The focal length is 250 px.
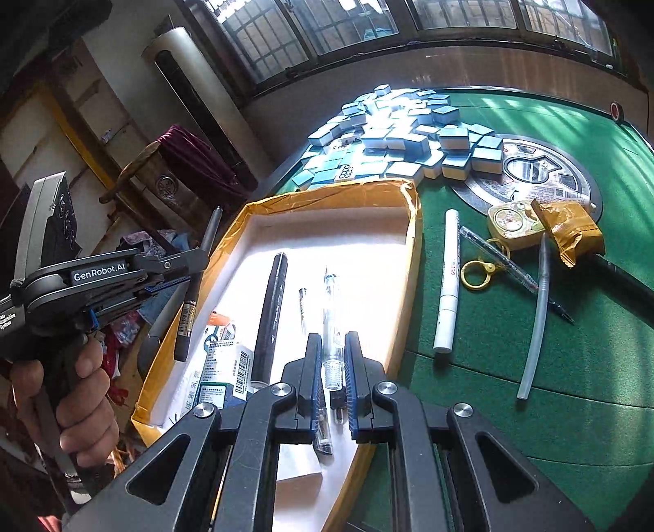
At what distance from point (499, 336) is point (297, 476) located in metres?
0.171

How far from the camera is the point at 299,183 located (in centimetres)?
37.2

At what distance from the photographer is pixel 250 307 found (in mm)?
260

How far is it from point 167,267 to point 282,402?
13.2 centimetres

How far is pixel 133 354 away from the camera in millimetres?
1169

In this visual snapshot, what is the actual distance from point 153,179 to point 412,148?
3.143 feet

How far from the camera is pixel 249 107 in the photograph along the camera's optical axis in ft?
4.962

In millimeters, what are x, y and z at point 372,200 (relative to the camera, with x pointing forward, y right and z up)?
(255, 46, 81)

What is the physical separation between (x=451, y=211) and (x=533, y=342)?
0.485 ft

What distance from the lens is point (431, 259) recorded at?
8.63 inches

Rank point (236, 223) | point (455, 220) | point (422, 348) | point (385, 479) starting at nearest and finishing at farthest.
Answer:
point (385, 479) < point (422, 348) < point (455, 220) < point (236, 223)

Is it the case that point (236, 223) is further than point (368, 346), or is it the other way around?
point (236, 223)

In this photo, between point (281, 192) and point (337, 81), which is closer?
point (281, 192)

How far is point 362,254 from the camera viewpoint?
9.49 inches

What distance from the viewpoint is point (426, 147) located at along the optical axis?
0.288 m

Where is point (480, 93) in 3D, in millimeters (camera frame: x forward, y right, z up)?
(416, 381, 458)

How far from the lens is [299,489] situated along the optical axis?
12.4cm
